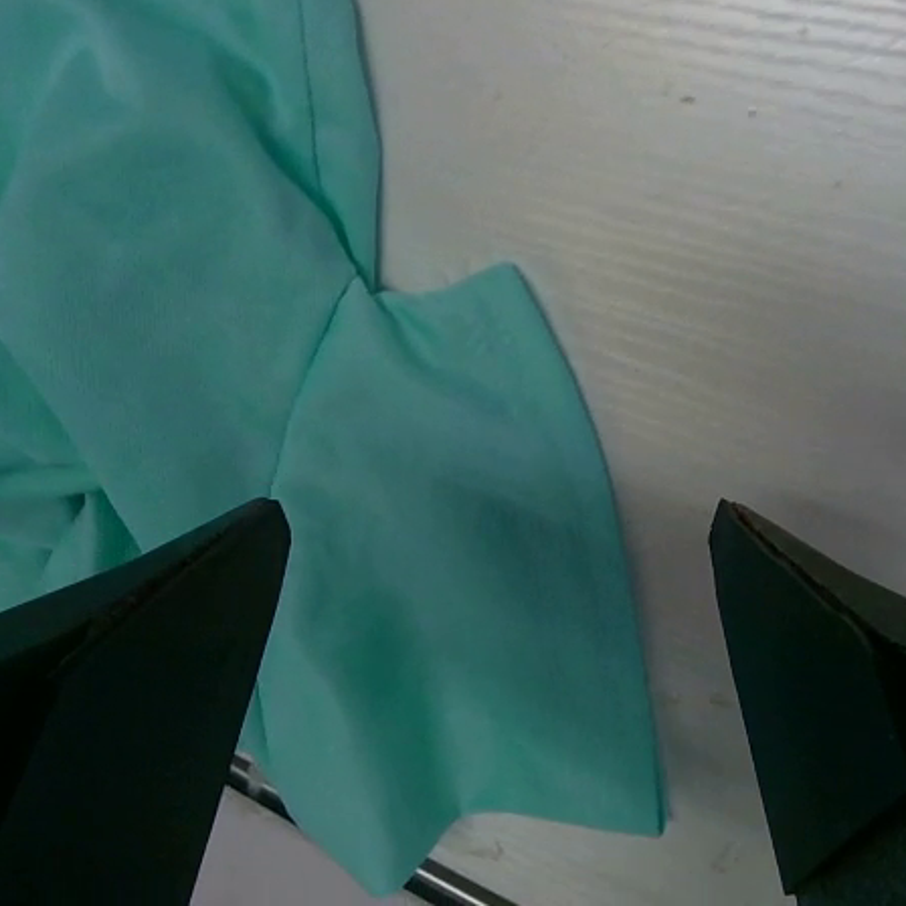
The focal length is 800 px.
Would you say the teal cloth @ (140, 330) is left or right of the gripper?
Left, no doubt.
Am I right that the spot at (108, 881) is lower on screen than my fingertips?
Yes.
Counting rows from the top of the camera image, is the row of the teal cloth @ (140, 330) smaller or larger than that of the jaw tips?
The row number is smaller for the teal cloth @ (140, 330).
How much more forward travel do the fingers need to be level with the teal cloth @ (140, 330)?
Something like 2.5in.
